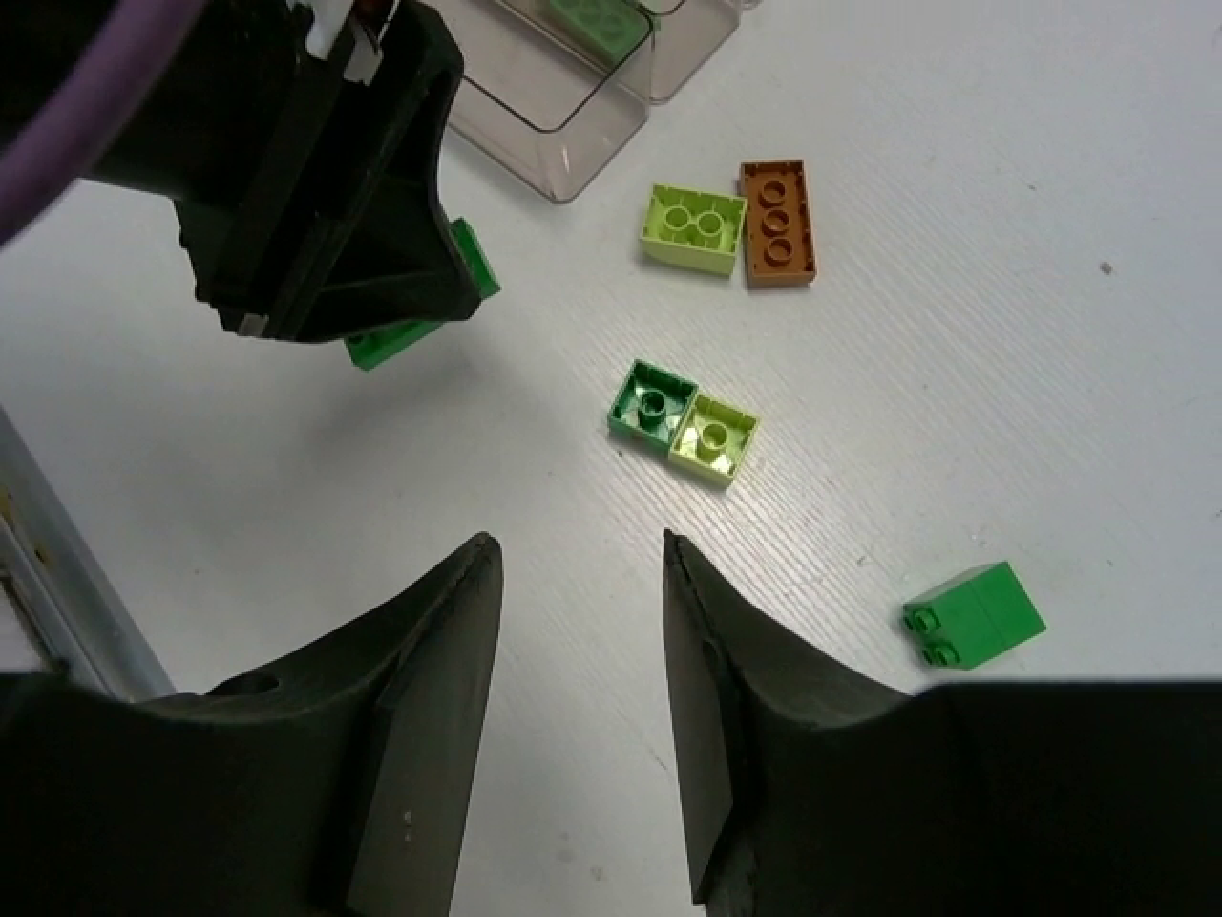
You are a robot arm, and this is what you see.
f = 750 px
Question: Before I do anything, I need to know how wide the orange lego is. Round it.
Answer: 3 cm

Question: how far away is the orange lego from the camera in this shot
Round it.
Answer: 37 cm

